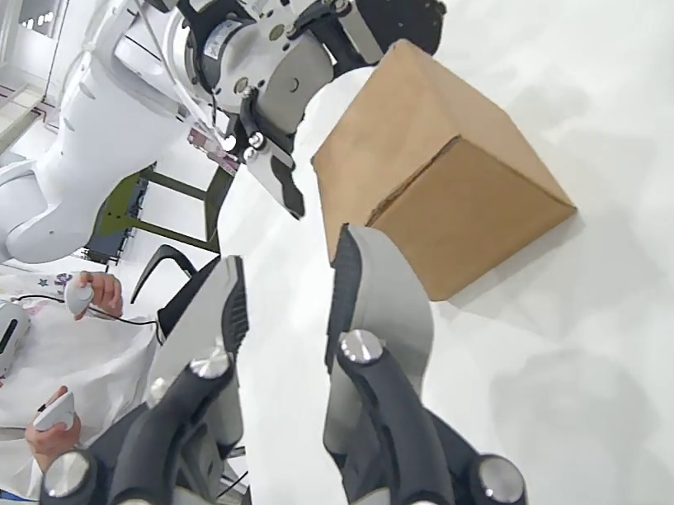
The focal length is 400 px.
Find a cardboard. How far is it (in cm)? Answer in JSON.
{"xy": [423, 161], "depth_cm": 15.0}
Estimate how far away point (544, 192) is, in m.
0.163
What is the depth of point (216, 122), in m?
0.280
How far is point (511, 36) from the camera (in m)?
0.234
